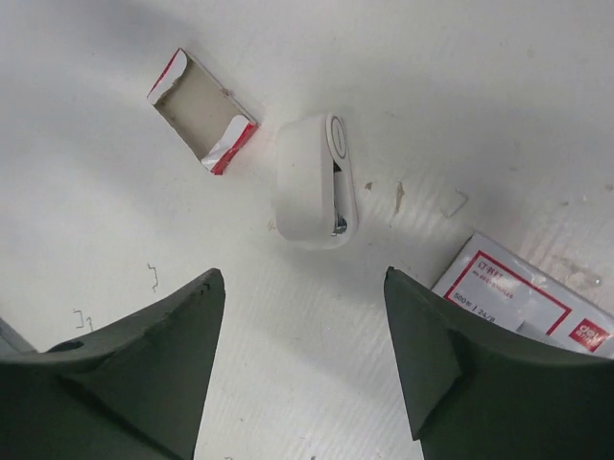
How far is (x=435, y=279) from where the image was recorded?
18.1 centimetres

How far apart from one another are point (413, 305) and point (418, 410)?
0.030 metres

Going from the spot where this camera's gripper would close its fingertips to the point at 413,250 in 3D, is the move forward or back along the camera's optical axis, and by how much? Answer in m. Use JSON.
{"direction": "forward", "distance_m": 0.035}

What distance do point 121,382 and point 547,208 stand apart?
171 millimetres

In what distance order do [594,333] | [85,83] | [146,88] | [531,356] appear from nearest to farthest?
[531,356]
[594,333]
[146,88]
[85,83]

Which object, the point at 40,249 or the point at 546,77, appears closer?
the point at 546,77

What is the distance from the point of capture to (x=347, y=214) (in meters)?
0.189

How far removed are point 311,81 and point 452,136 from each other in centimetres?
7.9

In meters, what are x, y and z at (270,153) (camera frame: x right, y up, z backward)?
(-0.022, 0.045, -0.211)

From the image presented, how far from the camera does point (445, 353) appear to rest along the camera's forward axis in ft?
0.286

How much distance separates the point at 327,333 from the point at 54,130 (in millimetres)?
254

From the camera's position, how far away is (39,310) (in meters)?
0.299

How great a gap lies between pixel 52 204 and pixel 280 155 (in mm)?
215

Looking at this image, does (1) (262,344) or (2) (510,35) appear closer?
(2) (510,35)

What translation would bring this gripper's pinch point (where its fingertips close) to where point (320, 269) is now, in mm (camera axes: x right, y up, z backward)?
(8, -3, -54)

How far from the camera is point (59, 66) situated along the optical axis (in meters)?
0.273

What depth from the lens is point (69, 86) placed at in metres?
0.270

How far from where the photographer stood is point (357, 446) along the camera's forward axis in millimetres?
201

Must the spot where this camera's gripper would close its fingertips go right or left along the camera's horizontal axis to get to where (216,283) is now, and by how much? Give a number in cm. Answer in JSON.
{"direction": "left", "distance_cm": 3.2}

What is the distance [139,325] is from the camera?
88 millimetres

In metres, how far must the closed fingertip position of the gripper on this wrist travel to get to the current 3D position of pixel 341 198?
0.055

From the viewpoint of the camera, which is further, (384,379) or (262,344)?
(262,344)

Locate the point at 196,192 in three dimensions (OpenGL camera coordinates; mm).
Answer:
(-70, 25, -232)

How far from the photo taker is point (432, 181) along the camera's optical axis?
0.587 ft

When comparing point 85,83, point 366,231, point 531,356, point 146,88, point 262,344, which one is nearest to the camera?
point 531,356

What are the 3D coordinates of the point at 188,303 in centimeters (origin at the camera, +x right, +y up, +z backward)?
(-3.4, -2.0, -10.5)

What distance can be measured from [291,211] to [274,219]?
0.047 m
